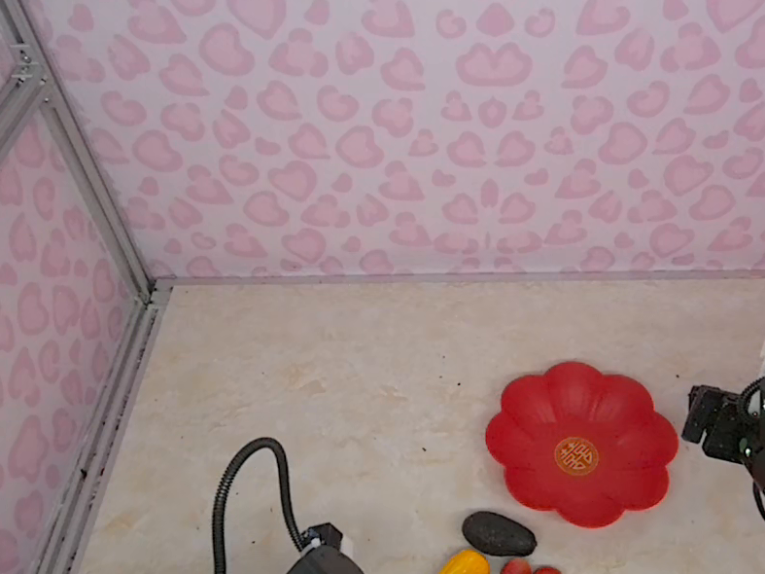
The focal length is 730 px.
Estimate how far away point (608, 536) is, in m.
0.926
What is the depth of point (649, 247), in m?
1.235
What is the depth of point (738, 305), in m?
1.208
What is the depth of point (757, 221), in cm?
119.1
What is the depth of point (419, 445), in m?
1.029
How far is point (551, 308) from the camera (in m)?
1.198
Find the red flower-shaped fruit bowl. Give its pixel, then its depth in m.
(586, 447), 1.023 m
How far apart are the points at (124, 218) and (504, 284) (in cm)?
62.6
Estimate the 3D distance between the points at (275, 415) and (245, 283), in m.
0.288
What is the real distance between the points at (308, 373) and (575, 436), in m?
0.414
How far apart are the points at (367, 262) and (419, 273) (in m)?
0.091
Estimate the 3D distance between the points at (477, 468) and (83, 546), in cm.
52.9
